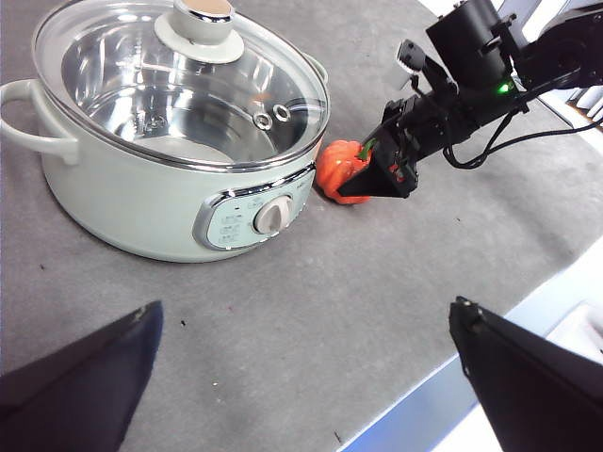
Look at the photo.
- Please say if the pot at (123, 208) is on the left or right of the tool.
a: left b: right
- a: left
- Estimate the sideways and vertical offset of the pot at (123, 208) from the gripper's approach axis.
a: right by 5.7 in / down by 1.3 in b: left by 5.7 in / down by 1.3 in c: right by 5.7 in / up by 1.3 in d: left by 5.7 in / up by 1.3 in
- b: left by 5.7 in / down by 1.3 in
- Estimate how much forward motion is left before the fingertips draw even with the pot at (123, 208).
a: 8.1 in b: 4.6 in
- a: 8.1 in
